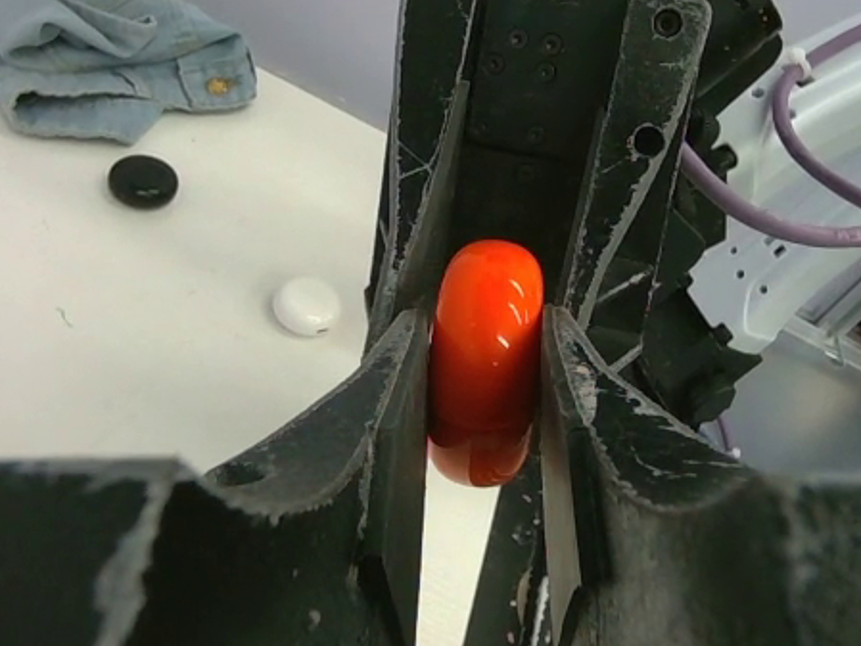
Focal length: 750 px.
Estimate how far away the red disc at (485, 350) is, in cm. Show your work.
Physical span ≈ 4.5 cm
Endpoints: (477, 485), (492, 242)
Apparent span = √((492 − 477)² + (485 − 242)²) = 243 px
Depth = focal length × physical span / apparent span = 750 × 4.5 / 243 = 13.9 cm
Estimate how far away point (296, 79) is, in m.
0.838
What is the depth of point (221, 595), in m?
0.043
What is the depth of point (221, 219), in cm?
58.9
